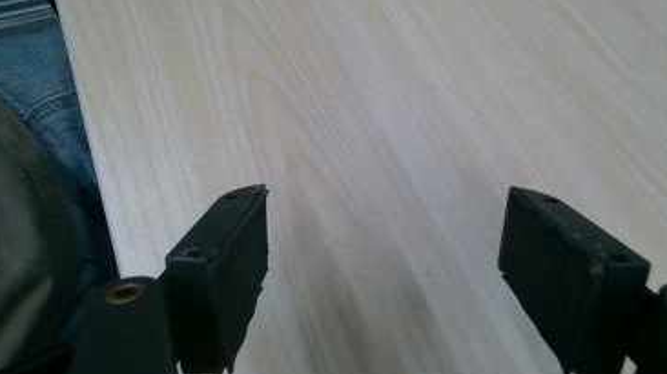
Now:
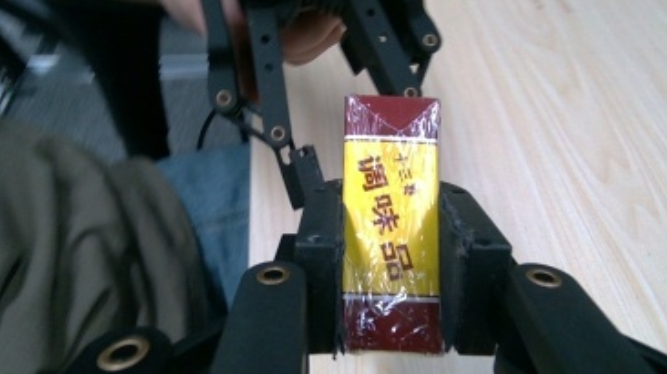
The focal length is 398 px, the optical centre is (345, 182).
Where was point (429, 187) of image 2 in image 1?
moved
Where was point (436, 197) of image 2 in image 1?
moved
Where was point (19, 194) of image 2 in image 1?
out of view
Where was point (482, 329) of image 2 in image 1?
on the gripper
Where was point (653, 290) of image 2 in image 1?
[581, 14]
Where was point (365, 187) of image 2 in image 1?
out of view
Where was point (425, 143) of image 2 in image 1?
out of view
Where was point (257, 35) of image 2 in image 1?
out of view
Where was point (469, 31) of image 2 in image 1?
out of view
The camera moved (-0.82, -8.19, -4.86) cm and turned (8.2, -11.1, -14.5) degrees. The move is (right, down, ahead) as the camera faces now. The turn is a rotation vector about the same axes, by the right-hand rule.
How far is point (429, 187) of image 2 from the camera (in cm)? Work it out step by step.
Match in image 1: it moved, so can't triangulate
Depth ≈ 9.3 cm
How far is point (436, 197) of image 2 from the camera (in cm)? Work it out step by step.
Match in image 1: it moved, so can't triangulate
Depth ≈ 9.3 cm
